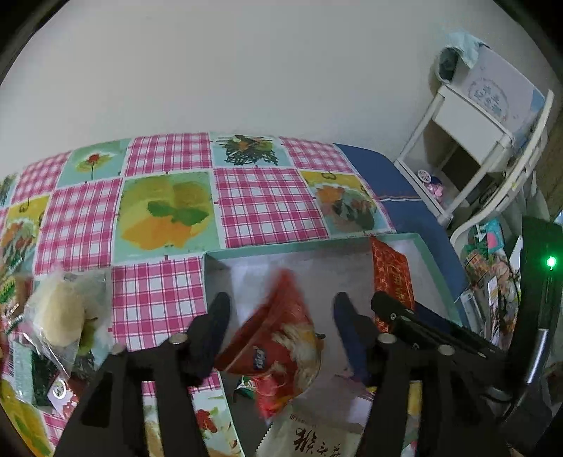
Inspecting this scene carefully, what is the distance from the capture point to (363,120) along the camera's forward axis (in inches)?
15.37

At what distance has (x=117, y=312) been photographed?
0.15 meters

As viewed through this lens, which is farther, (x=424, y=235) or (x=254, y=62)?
(x=424, y=235)

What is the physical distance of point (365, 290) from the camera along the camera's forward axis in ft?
0.75

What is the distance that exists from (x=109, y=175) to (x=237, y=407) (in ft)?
0.99

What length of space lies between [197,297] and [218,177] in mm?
153

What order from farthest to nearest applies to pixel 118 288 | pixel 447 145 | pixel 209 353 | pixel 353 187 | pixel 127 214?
pixel 447 145 > pixel 353 187 > pixel 127 214 > pixel 118 288 > pixel 209 353

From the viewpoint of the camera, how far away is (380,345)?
68 millimetres

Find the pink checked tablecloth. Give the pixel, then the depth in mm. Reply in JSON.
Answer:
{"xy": [267, 200], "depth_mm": 259}

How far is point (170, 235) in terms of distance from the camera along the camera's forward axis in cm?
20.0

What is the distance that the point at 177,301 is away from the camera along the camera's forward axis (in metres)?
0.17

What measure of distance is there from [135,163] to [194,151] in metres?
0.09

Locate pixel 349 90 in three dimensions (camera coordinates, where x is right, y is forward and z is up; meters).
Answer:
(0.132, 0.322, 0.288)

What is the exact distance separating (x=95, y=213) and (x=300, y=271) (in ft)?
0.80

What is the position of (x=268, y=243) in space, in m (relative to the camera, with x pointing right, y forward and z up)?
(-0.013, 0.229, -0.002)

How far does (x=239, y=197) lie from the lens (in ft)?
0.82

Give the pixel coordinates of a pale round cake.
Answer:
(60, 309)

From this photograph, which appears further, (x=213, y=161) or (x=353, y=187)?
(x=353, y=187)

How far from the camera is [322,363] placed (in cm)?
17.1
